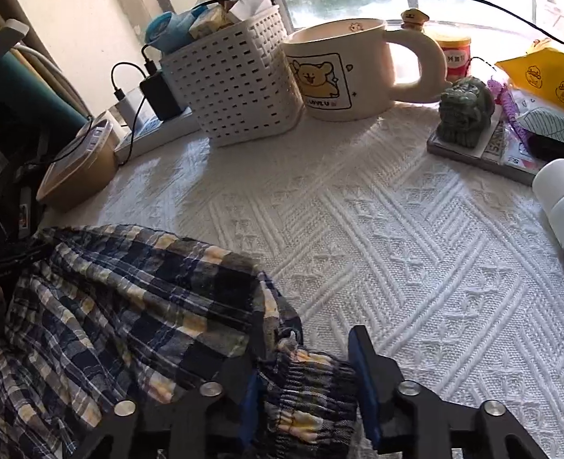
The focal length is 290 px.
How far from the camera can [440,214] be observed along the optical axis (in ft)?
0.479

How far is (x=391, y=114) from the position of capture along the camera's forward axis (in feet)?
0.733

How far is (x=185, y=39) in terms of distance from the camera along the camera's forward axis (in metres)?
0.194

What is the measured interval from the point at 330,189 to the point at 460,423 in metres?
0.158

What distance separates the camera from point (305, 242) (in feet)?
0.552

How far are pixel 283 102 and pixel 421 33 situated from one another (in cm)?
13.4

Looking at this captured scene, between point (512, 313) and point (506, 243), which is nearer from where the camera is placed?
point (512, 313)

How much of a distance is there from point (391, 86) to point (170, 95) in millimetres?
257

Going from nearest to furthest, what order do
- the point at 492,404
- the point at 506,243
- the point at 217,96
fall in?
the point at 492,404 < the point at 506,243 < the point at 217,96

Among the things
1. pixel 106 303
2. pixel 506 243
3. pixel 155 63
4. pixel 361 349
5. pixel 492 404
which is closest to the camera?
pixel 492 404

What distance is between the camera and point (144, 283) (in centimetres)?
18.0

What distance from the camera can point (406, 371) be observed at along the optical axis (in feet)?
0.340

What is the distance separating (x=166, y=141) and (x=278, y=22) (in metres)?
0.209

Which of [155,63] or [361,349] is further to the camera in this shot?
[155,63]

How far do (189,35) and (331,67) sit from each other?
0.400 ft

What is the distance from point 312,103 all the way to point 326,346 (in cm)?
20.5

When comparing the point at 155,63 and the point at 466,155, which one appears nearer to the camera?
the point at 466,155

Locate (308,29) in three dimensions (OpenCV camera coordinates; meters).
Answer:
(0.021, -0.205, 0.240)

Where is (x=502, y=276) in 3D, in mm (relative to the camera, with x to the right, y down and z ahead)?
(109, 21, 110)

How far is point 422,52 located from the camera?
175mm

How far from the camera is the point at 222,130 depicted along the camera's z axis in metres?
0.268

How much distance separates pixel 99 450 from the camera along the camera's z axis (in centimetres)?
4.8

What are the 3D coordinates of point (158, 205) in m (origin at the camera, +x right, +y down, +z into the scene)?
(-0.119, -0.026, 0.258)
